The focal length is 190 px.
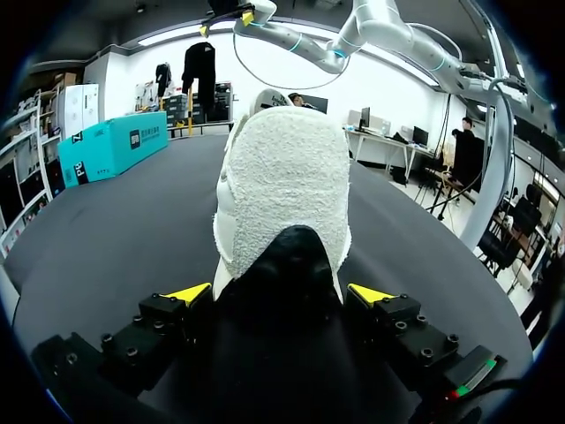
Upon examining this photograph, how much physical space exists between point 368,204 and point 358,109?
3615mm

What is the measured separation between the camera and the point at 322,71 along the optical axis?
2.509 metres

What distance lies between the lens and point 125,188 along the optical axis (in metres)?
0.272

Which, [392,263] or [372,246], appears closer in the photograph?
[392,263]

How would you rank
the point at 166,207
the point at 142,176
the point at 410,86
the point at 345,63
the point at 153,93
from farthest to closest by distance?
the point at 410,86, the point at 153,93, the point at 345,63, the point at 142,176, the point at 166,207

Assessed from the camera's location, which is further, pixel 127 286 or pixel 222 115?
pixel 222 115

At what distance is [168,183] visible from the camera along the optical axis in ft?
0.969

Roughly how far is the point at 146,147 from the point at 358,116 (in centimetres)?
349.7

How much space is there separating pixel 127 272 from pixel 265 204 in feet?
0.481

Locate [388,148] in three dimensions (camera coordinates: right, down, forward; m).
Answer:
(2.295, -1.440, 3.309)

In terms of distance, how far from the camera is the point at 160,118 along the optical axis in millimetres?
540

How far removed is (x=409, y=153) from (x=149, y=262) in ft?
14.665

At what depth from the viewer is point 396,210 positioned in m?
0.265

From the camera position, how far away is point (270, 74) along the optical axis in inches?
96.85

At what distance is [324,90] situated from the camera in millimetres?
2706

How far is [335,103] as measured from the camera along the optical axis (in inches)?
112.35

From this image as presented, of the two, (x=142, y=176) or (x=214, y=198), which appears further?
(x=142, y=176)

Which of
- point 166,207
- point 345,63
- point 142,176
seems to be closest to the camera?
point 166,207

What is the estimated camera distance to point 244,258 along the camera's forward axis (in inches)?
4.15

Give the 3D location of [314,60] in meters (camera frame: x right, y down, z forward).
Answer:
(0.136, -0.629, 0.548)

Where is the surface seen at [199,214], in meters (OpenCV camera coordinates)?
(-0.102, -0.003, 0.216)

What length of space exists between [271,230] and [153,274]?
11.7cm

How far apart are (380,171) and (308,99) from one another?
6.795ft
